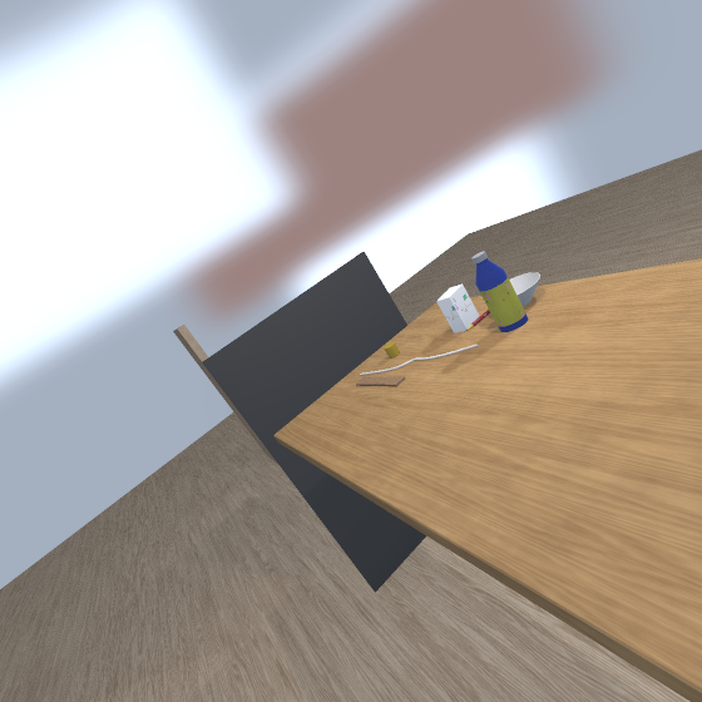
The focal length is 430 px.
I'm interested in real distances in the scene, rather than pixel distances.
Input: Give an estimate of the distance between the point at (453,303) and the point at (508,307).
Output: approximately 168mm
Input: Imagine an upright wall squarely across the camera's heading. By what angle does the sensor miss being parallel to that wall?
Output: approximately 15°
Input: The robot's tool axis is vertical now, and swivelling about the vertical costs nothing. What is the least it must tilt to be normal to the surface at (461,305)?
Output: approximately 89°
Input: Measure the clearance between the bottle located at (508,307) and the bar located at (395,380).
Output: approximately 242mm
